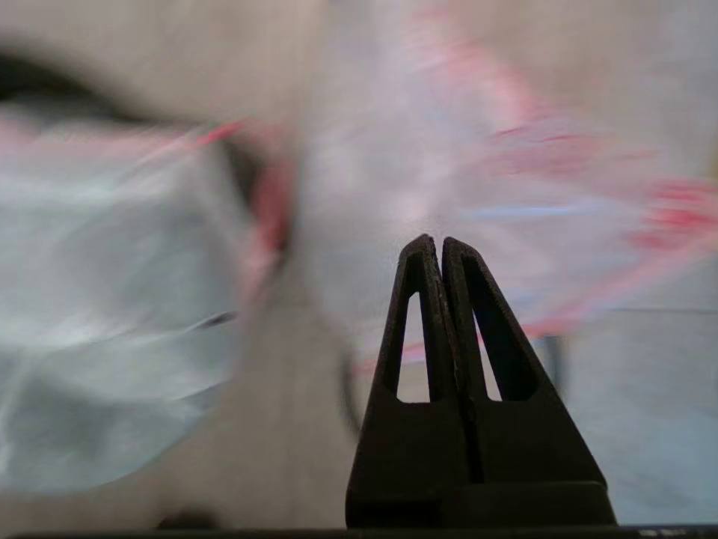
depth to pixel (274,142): 515 millimetres
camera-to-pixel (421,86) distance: 408 millimetres
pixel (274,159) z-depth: 520 millimetres
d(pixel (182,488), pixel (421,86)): 539 millimetres
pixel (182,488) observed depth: 605 millimetres
